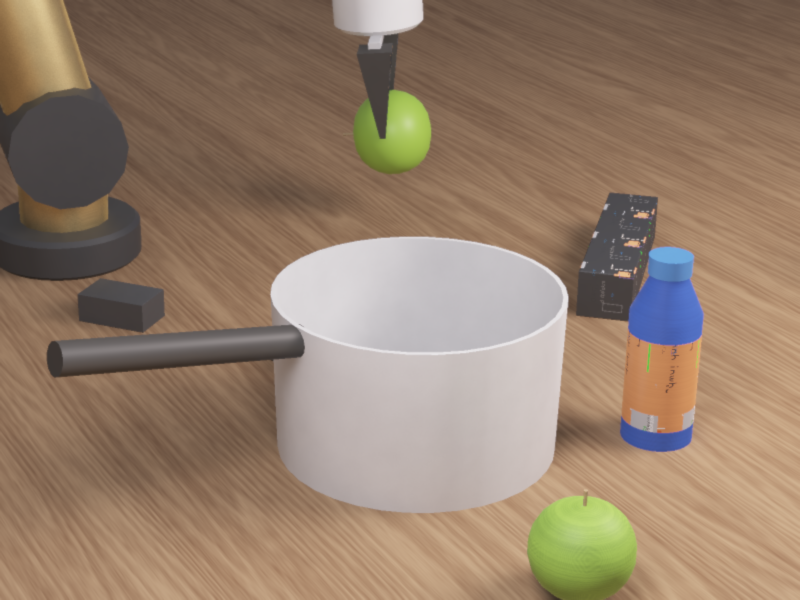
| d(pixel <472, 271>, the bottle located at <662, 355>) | 0.16m |
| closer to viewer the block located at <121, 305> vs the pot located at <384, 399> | the pot |
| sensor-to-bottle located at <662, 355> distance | 1.14m |
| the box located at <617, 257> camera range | 1.39m |
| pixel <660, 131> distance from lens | 1.84m |
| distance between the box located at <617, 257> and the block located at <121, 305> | 0.41m |
